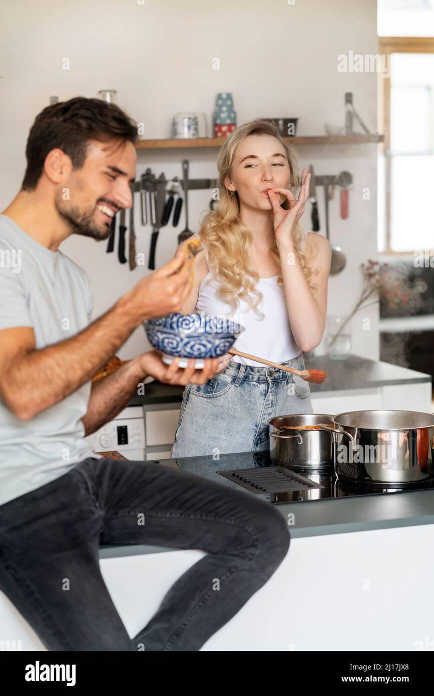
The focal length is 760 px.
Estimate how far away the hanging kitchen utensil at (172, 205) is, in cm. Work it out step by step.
Opposite edges: (175, 177), (166, 225)
Real size across the view ≈ 19.7 cm
Size in pixels = √((175 - 166)² + (225 - 177)²) = 49 px
Depth = focal length × real size / size in pixels = 760 × 19.7 / 49 = 305.6 cm
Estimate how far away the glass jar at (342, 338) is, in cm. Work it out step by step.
Opposite edges: (338, 316), (338, 359)
Real size across the view ≈ 18.1 cm
Size in pixels = 359 - 316 = 43 px
Depth = focal length × real size / size in pixels = 760 × 18.1 / 43 = 319.9 cm
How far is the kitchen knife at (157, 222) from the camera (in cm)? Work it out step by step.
Opposite edges: (161, 173), (153, 270)
Real size across the view ≈ 39.2 cm
Size in pixels = √((161 - 153)² + (270 - 173)²) = 97 px
Depth = focal length × real size / size in pixels = 760 × 39.2 / 97 = 307.1 cm
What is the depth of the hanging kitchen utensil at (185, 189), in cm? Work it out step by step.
Opposite edges: (188, 160), (184, 241)
Real size across the view ≈ 32.5 cm
Size in pixels = √((188 - 184)² + (241 - 160)²) = 81 px
Depth = focal length × real size / size in pixels = 760 × 32.5 / 81 = 304.9 cm
